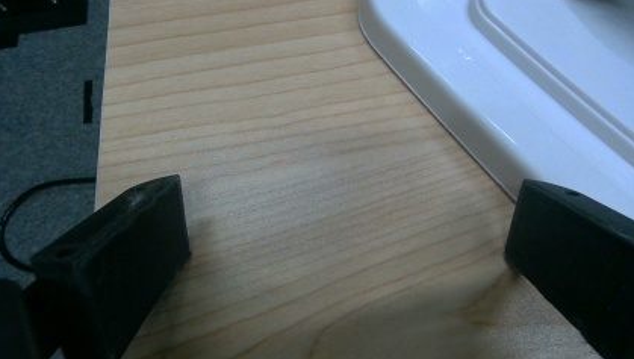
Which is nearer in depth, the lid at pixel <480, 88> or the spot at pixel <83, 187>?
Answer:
the lid at pixel <480, 88>
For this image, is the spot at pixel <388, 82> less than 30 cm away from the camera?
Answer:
yep
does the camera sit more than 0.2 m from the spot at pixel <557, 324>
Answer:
nope
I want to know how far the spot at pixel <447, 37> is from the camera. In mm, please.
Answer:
around 122 mm
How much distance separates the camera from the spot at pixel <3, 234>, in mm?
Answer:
around 878 mm
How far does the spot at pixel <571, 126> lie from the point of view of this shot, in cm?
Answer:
around 11.5 cm
